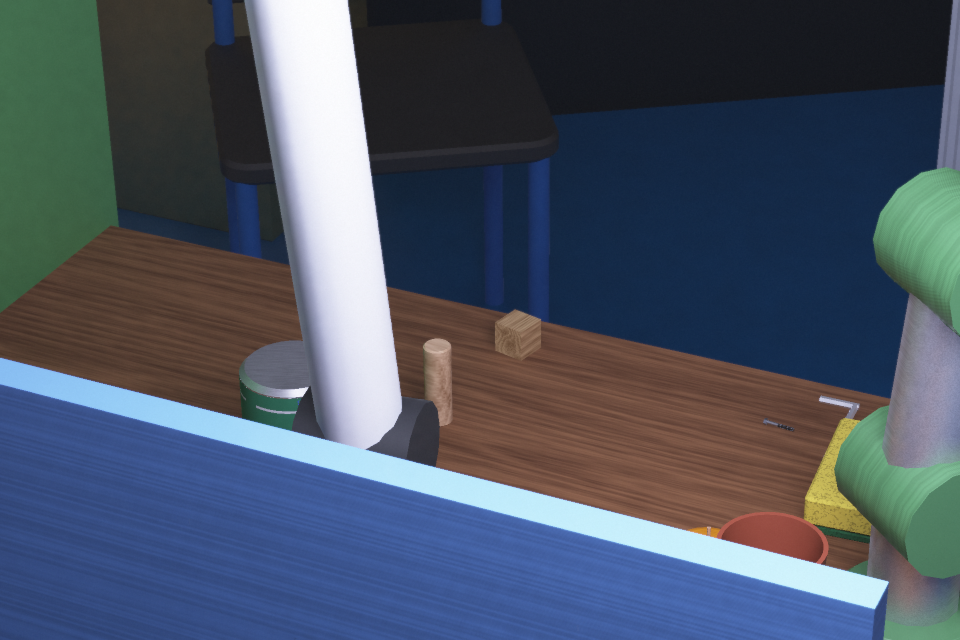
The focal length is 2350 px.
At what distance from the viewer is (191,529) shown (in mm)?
1102

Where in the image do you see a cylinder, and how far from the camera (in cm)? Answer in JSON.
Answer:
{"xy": [438, 377], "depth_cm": 175.7}

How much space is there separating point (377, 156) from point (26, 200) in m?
1.092

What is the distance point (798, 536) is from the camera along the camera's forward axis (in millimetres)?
1475

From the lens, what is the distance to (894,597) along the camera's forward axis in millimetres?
1501

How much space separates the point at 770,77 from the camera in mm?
4190

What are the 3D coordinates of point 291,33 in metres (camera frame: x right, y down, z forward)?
(-0.094, -0.143, 1.178)

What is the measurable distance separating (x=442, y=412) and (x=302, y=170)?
1.830 feet

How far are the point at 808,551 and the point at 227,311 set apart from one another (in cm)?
63.8

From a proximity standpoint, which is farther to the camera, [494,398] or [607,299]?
[607,299]

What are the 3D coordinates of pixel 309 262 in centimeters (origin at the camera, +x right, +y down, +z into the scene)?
(-9.3, -3.1, 128.4)

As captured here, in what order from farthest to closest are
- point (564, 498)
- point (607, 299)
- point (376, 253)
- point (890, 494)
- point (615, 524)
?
point (607, 299), point (564, 498), point (890, 494), point (376, 253), point (615, 524)

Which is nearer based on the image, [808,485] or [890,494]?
[890,494]

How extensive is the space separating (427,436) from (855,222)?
2.485 m

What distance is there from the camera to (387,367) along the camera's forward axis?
1.351 meters

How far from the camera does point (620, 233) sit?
3.777 metres

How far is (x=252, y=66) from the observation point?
3.236 metres

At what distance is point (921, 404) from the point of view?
143.1 centimetres
